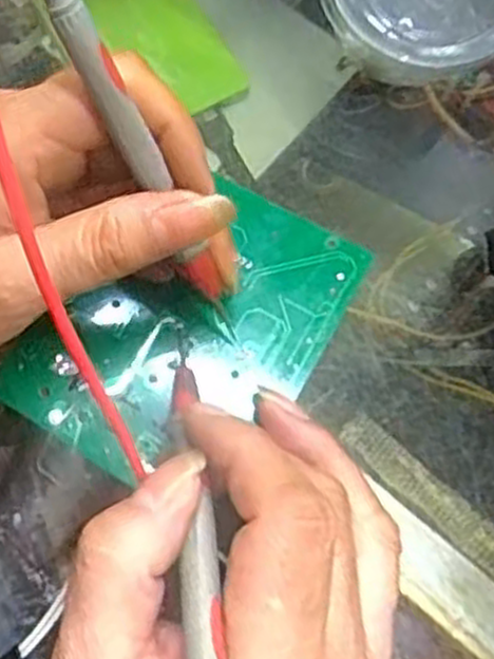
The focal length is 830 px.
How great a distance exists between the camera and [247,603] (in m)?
0.214

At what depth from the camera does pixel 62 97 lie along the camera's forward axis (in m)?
0.225

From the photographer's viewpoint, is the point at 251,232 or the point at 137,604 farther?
the point at 251,232

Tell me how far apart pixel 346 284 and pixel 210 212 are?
0.082 m

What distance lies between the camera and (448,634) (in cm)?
30.3

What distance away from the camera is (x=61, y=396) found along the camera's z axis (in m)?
0.281

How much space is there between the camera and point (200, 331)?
0.961 ft

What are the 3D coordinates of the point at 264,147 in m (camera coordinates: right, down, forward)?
(0.007, -0.084, 0.377)

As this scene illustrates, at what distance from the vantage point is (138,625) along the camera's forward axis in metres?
0.224

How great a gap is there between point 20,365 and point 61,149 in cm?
8.9

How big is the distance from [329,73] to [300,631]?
0.876 ft

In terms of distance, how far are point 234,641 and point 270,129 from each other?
0.236 meters

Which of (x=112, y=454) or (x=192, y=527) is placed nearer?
(x=192, y=527)

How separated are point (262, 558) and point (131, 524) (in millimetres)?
35

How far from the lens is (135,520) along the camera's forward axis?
0.226 meters

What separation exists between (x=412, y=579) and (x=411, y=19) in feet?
0.673

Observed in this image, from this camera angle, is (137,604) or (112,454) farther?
(112,454)

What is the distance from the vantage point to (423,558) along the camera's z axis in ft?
1.009

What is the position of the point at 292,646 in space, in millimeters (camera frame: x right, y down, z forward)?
(9, 74, 213)

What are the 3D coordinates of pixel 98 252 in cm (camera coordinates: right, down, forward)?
(-4.3, -2.2, 23.3)

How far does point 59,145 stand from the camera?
0.229 metres
